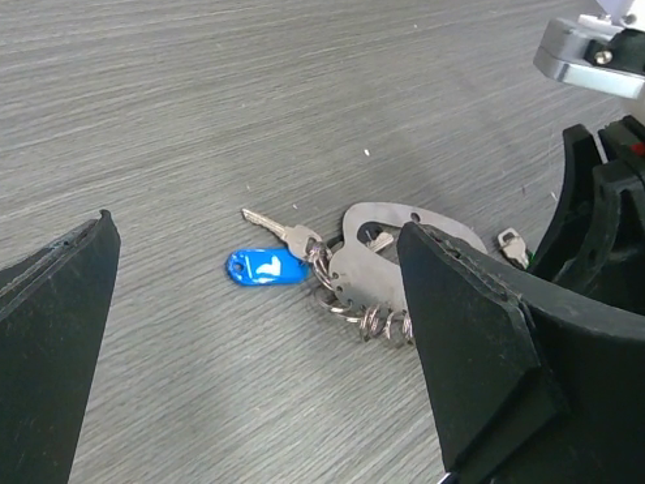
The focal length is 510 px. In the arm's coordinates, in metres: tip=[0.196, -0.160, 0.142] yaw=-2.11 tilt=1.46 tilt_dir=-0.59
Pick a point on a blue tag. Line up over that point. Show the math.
Blue tag: pixel (253, 268)
Going straight down, the gripper lands at: (164, 344)
Error right in the image: about 0.043 m
Error up in the image: about 0.045 m
Image right, in the arm's axes = (cos(yaw), sin(yaw)) = (cos(-2.11), sin(-2.11)) = (-0.513, -0.858)
Image up, in the arm's axes = (-sin(yaw), cos(yaw)) = (0.858, -0.513)
Move = error right * image right + error up * image up = 0.043 * (-0.513, -0.858) + 0.045 * (0.858, -0.513) = (0.017, -0.060) m
New position = tip + move = (0.196, -0.160) + (0.017, -0.060) = (0.213, -0.220) m
Distance to move = sqrt(0.017^2 + (-0.060)^2) = 0.062 m
Lined up to begin with (within 0.02 m)? 0.062 >= 0.02, so no
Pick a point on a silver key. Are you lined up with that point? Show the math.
Silver key: pixel (300, 239)
Going straight down, the gripper lands at: (164, 344)
Error right in the image: about 0.074 m
Error up in the image: about 0.069 m
Image right, in the arm's axes = (cos(yaw), sin(yaw)) = (cos(-2.11), sin(-2.11)) = (-0.513, -0.858)
Image up, in the arm's axes = (-sin(yaw), cos(yaw)) = (0.858, -0.513)
Move = error right * image right + error up * image up = 0.074 * (-0.513, -0.858) + 0.069 * (0.858, -0.513) = (0.021, -0.099) m
New position = tip + move = (0.196, -0.160) + (0.021, -0.099) = (0.217, -0.259) m
Distance to move = sqrt(0.021^2 + (-0.099)^2) = 0.101 m
Lined up (within 0.02 m)? 0.101 >= 0.02, so no
